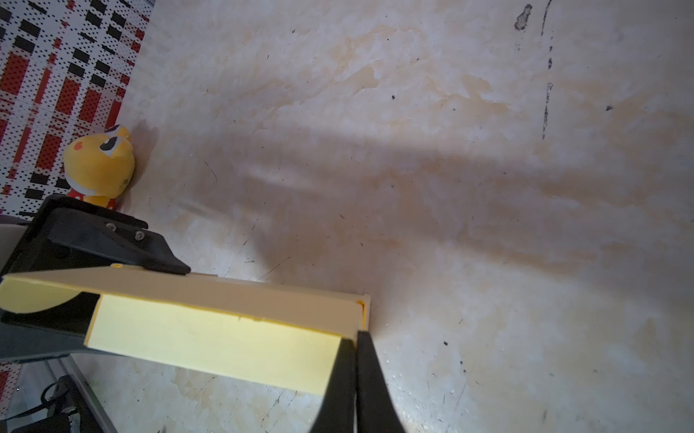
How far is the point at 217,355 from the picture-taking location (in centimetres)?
11.5

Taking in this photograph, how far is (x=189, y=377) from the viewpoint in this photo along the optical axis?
30.0 cm

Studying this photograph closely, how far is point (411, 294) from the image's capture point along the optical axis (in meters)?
0.202

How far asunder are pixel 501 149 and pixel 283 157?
0.739 feet

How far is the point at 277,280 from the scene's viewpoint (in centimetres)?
26.6

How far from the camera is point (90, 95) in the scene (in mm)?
538

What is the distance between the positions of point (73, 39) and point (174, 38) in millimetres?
230

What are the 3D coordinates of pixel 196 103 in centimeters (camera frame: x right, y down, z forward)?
(-25.6, -16.7, 40.0)

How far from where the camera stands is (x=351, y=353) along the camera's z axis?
0.265ft

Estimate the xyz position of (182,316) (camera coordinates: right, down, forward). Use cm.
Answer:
(-8.1, 4.8, 11.6)

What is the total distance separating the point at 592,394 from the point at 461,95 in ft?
0.707

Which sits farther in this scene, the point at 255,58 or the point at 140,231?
the point at 255,58

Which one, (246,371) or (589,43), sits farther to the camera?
(589,43)

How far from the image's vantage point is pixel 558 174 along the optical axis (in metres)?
0.173

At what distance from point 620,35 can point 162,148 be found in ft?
1.898

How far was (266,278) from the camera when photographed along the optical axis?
0.273m
